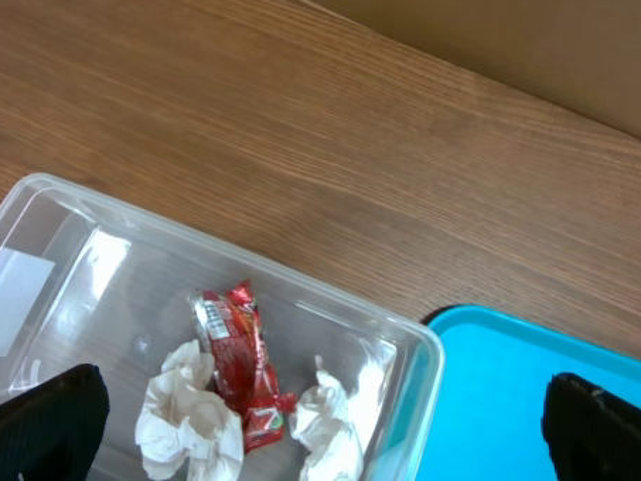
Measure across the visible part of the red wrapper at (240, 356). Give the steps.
Physical size: about 12.1 cm
Endpoints: (214, 292), (275, 440)
Size in pixels = sqrt((275 - 214)^2 + (440 - 292)^2) = 160 px
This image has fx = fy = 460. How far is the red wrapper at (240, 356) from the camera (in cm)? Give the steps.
Distance = focal length * physical size / size in pixels = 460 * 12.1 / 160 = 34.8 cm
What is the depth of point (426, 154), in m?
0.440
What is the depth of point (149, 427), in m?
0.304
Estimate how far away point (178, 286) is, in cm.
39.8
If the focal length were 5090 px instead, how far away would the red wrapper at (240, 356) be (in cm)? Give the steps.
Distance = focal length * physical size / size in pixels = 5090 * 12.1 / 160 = 384.9 cm
